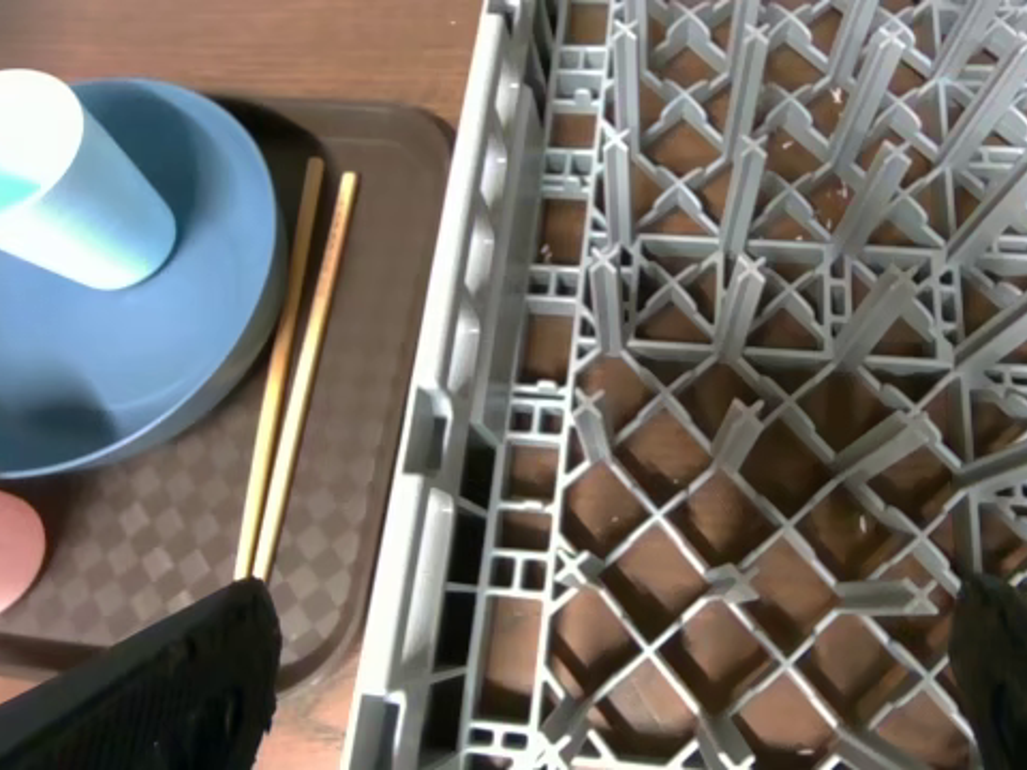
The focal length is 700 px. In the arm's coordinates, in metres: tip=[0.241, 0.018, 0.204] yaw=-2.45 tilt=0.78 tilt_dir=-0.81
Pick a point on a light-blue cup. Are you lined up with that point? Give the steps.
Light-blue cup: at (13, 131)
Going straight down, the gripper lands at: (634, 635)
Gap right in the image: about -0.273 m
Gap up in the image: about 0.208 m
Image right, in the arm's axes = (cos(yaw), sin(yaw)) = (cos(-2.45), sin(-2.45)) = (-0.770, -0.638)
Image up, in the arm's axes = (-sin(yaw), cos(yaw)) = (0.638, -0.770)
Move = gap right * image right + gap up * image up = -0.273 * (-0.770, -0.638) + 0.208 * (0.638, -0.770) = (0.343, 0.014) m
Goal = tip + move = (0.241, 0.018) + (0.343, 0.014) = (0.584, 0.032) m
Distance to move = sqrt(0.343^2 + 0.014^2) = 0.343 m
Lined up (within 0.02 m)? 0.343 >= 0.02, so no
